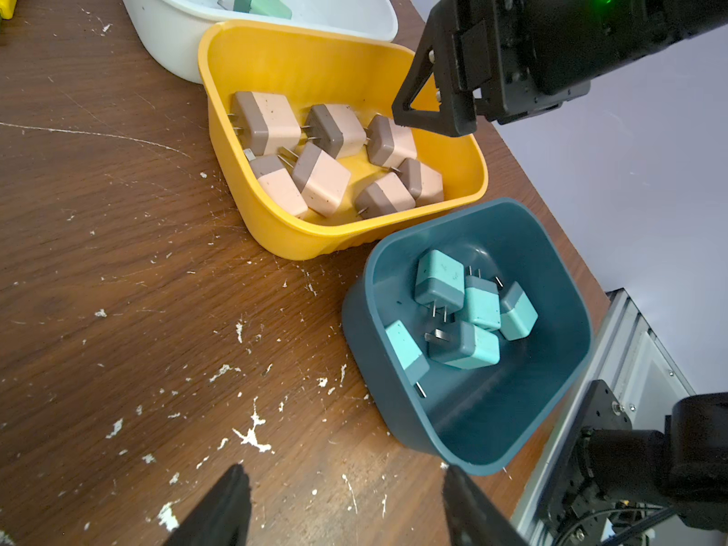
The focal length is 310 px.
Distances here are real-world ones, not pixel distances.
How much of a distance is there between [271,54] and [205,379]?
0.23 meters

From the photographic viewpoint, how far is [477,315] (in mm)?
287

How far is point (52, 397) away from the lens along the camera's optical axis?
0.488 feet

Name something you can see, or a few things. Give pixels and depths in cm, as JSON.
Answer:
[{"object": "bare worktop", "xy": [70, 283], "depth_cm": 17.1}]

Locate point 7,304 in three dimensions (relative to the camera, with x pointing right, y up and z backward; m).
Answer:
(-0.196, -0.016, -0.153)

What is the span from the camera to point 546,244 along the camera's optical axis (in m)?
0.32

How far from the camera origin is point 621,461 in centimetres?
29.5

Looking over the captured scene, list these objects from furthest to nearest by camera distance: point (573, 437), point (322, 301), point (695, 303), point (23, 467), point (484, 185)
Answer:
1. point (695, 303)
2. point (573, 437)
3. point (484, 185)
4. point (322, 301)
5. point (23, 467)

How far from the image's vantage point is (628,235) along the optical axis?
0.50 m

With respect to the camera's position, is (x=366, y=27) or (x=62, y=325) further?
(x=366, y=27)

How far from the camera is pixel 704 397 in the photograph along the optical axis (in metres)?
0.28

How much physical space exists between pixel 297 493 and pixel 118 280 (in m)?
0.17

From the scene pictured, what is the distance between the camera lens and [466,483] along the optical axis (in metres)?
0.08

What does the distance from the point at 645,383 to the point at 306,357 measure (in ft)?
1.68

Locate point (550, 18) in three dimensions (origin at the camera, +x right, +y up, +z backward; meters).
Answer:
(0.095, 0.121, -0.175)

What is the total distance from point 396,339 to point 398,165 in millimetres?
184

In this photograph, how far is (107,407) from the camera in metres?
0.16

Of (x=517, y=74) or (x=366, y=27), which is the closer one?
(x=517, y=74)
